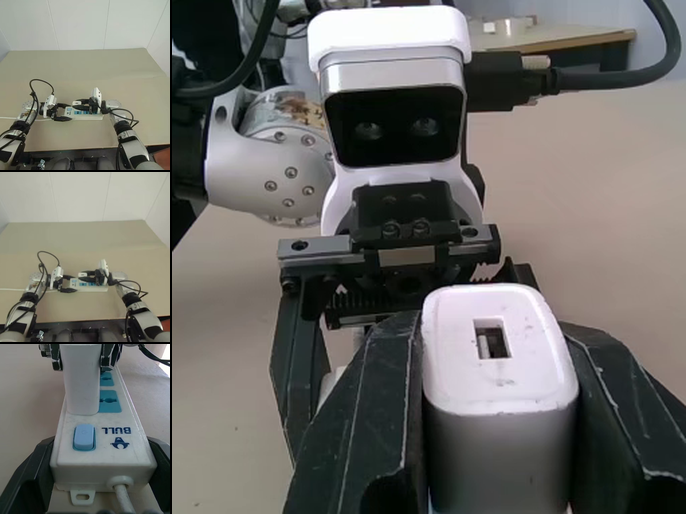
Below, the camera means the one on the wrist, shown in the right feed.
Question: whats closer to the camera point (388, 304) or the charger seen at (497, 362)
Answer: the charger seen at (497, 362)

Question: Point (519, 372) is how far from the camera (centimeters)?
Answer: 7.4cm

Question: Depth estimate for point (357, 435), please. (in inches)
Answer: 2.4in

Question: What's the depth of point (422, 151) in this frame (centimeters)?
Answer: 17.4cm

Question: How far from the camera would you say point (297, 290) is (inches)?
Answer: 6.7in

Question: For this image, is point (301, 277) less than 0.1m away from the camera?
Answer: nope

